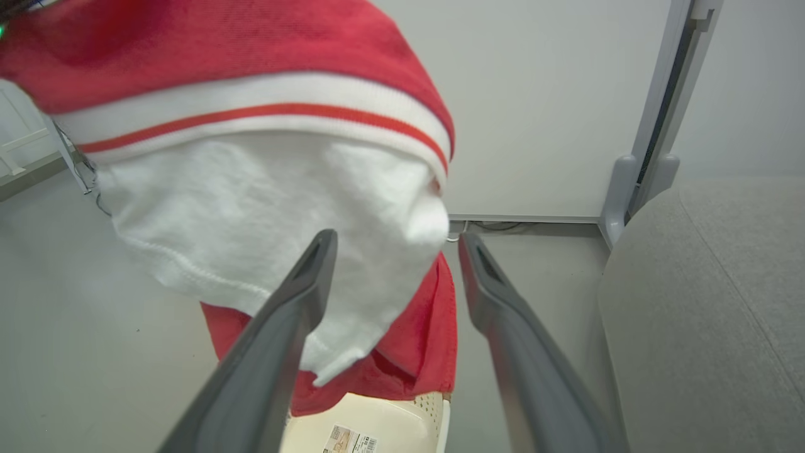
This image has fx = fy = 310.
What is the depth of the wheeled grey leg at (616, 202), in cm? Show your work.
Physical span ≈ 20.1 cm
Edge pixels: (606, 242), (630, 155)
Span in the image = √((630 - 606)² + (242 - 155)²) = 90 px
Distance from the camera = focal length × physical span / span in the image = 310 × 20.1 / 90 = 69.2 cm
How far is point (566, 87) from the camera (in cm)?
57.9
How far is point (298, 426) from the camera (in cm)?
51.6
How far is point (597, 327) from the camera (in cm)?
59.5
